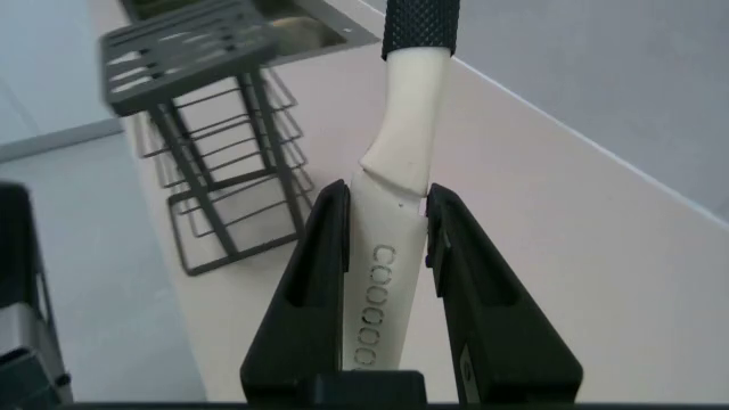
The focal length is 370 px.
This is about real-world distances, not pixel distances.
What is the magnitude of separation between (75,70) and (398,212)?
5.879 feet

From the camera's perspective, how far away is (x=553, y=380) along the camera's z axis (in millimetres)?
65

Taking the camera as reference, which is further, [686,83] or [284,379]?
[686,83]

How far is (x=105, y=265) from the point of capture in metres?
1.278

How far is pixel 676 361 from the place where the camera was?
12.43 inches

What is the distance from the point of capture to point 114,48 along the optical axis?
0.278 metres

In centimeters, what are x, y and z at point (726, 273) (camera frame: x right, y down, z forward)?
(36.3, 6.9, 36.7)

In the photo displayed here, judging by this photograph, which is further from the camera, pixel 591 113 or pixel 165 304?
pixel 165 304

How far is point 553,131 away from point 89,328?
136.0 cm

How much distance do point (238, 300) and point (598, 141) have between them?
0.544 metres

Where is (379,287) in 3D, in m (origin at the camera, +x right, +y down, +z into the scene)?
(0.006, 0.027, 0.121)

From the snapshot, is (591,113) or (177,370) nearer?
(591,113)

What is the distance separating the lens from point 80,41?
1.361 m

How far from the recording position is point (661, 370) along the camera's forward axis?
31.1 centimetres

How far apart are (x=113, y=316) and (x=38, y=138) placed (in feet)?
3.031

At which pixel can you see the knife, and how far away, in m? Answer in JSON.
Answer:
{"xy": [398, 216], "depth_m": 0.111}

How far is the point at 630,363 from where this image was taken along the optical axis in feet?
1.034

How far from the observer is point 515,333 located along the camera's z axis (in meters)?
0.073
